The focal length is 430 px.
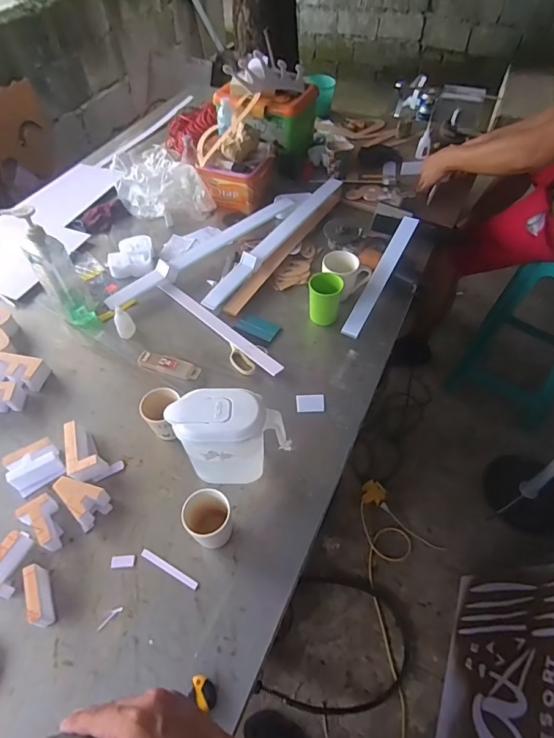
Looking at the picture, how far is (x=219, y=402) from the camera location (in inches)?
26.24

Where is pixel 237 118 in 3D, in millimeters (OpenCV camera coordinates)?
(-118, -752, 1292)

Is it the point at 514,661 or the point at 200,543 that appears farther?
the point at 514,661

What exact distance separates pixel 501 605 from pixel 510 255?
3.264 ft

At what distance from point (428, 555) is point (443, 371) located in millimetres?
1123

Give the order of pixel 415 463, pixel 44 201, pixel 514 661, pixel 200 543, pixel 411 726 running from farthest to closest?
pixel 415 463 > pixel 44 201 > pixel 411 726 > pixel 514 661 > pixel 200 543

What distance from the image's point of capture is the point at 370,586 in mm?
1362

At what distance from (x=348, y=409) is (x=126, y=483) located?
44.6cm

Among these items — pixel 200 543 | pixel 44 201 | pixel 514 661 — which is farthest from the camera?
pixel 44 201

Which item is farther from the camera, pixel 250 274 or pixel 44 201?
pixel 44 201

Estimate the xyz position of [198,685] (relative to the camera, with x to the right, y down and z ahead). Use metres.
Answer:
(-0.107, 0.431, 0.586)

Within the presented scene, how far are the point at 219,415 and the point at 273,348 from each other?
344 mm

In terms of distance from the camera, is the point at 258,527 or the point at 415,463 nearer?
the point at 258,527

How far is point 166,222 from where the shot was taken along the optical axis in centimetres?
127.7

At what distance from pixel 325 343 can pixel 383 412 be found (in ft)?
2.527

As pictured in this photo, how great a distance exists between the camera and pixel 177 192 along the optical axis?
1.268m

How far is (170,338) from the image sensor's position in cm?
99.7

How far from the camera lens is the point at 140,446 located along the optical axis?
83.0 centimetres

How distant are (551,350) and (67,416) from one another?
1698 millimetres

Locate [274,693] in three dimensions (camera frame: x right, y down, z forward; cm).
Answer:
(-0.6, 89.5, 119.0)

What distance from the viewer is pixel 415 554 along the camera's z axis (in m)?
1.420

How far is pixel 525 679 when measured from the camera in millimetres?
977

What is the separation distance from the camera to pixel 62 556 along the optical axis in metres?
0.715
